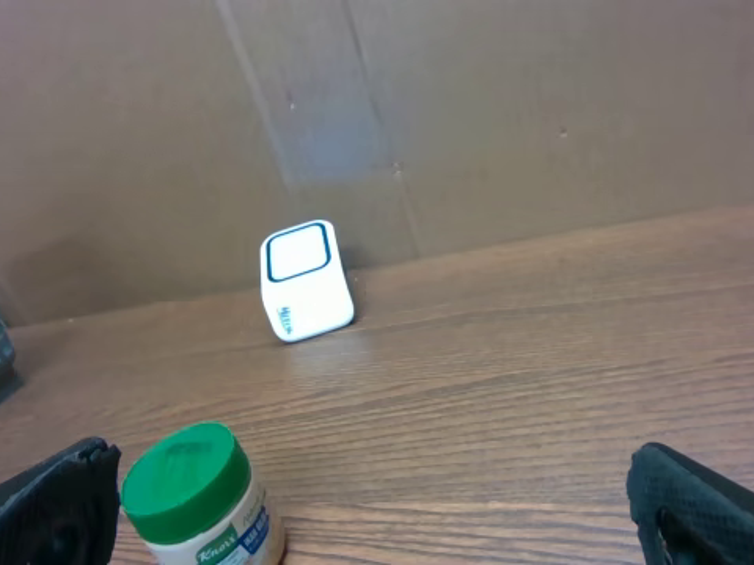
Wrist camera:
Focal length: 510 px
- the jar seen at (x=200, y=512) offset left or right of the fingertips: 3.7 in to the left
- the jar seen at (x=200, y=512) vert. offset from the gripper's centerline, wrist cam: 5.6 in down
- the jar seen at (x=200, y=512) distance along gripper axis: 4.4 in
